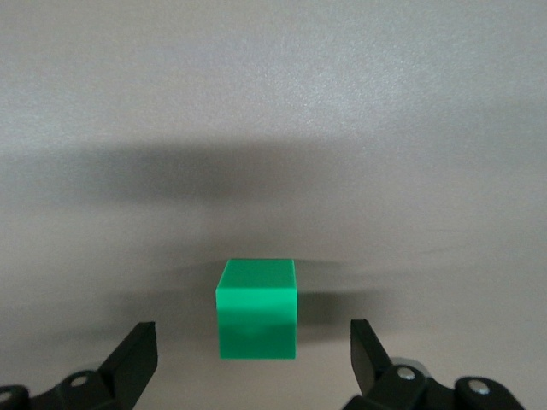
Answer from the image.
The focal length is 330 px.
**Need to align with the bright green cube: what's my horizontal and vertical correction?**
2 millimetres to the right, 12 millimetres up

